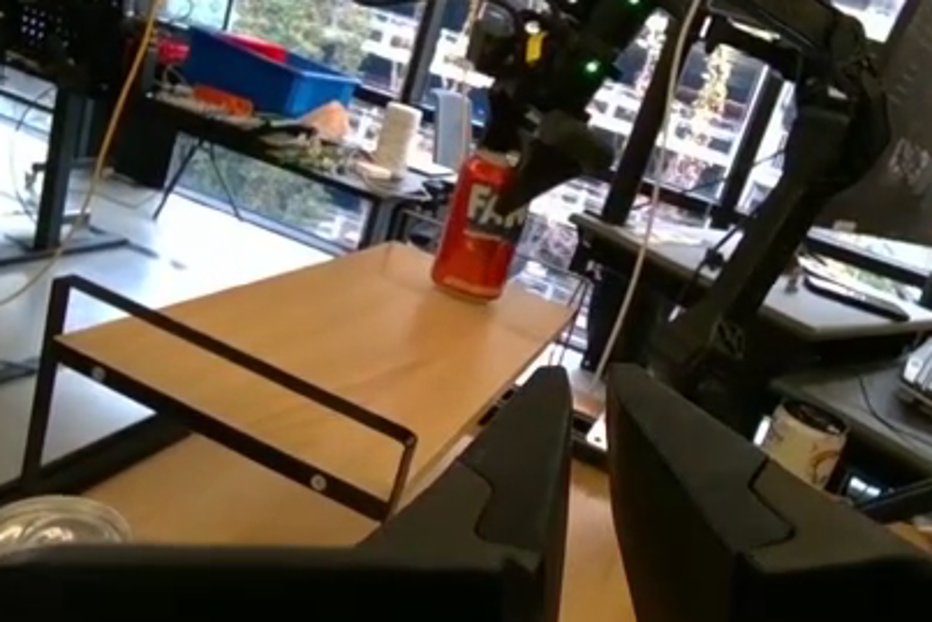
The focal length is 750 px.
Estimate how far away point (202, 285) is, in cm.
312.3
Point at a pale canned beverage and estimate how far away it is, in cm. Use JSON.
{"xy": [47, 521], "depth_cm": 29.5}
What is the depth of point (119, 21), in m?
2.248
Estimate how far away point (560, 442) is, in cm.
7.9
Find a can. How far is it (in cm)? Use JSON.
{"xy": [484, 232], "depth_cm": 63.4}
